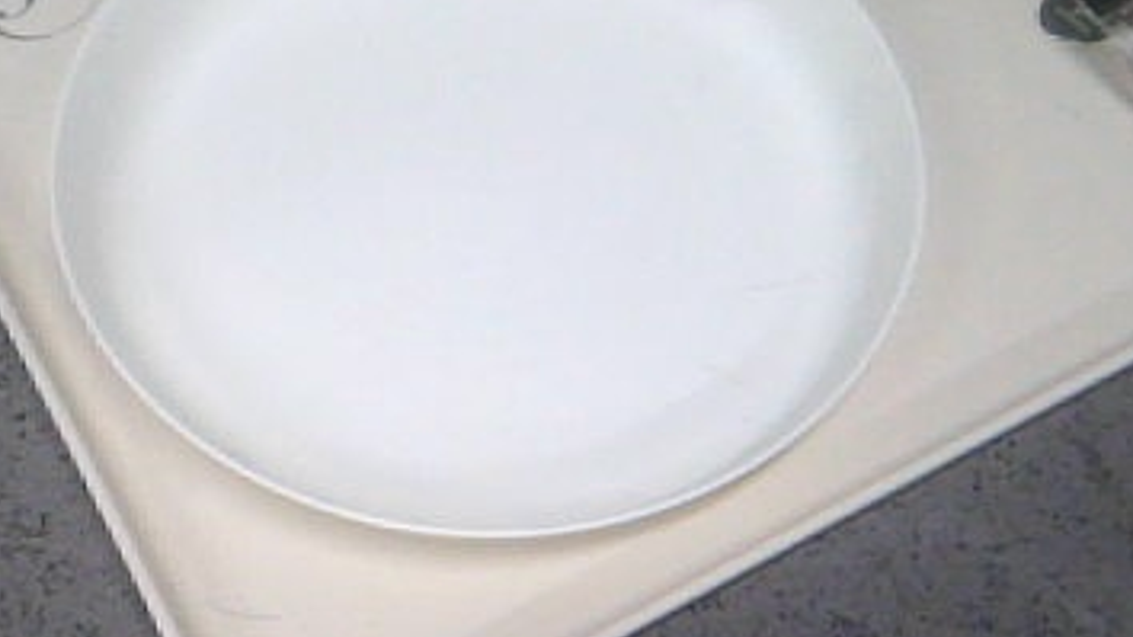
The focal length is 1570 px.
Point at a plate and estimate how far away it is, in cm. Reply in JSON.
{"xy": [488, 174], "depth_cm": 35.3}
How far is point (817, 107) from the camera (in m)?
0.354
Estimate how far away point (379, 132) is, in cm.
35.8
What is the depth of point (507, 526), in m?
0.305
